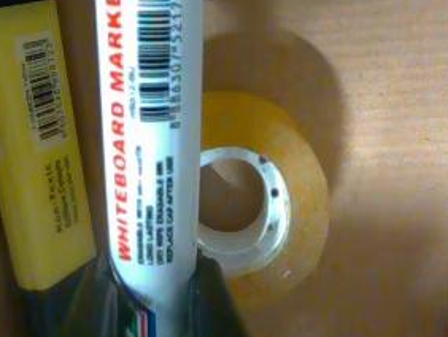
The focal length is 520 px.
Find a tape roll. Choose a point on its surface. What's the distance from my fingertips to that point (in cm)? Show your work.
Where the fingertips would meet: pixel (156, 284), depth ≈ 9.5 cm
Tape roll: pixel (266, 255), depth ≈ 14.3 cm
Forward = object depth - fingertip depth = 14.3 - 9.5 = 4.8 cm
Right of the fingertips ≈ 3.0 cm
Down from the fingertips ≈ 1.0 cm
Straight-line distance = √(forward² + right² + down²) = √(4.8² + 3.0² + 1.0²) = 5.7 cm
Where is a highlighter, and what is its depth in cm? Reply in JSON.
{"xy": [8, 23], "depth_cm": 12.8}
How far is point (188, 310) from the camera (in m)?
0.08
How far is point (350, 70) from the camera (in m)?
0.14
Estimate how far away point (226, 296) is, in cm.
7.6
